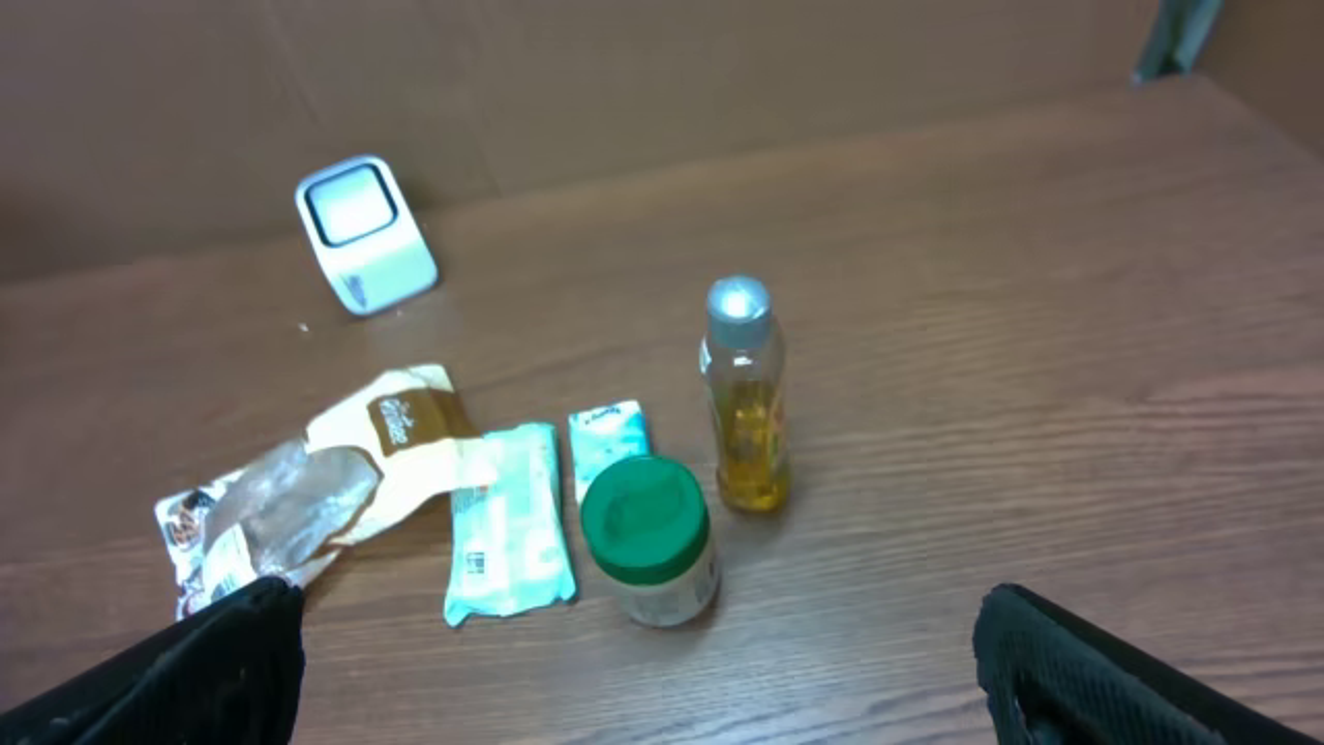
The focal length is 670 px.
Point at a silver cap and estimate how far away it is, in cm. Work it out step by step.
Position in the image: (737, 296)
Edge pixels: (740, 276), (740, 348)
Apparent size = 348 − 276 = 72 px
Actual size ≈ 3.5 cm
Distance from the camera = focal length × actual size ÷ apparent size = 670 × 3.5 ÷ 72 = 32.6 cm
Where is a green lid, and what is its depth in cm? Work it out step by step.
Position in the image: (642, 510)
Edge pixels: (628, 458), (662, 582)
Apparent size = √((662 − 628)² + (582 − 458)²) = 129 px
Actual size ≈ 6.7 cm
Distance from the camera = focal length × actual size ÷ apparent size = 670 × 6.7 ÷ 129 = 34.8 cm
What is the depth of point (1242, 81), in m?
0.630
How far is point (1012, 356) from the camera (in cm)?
47.3
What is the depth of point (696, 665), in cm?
37.0
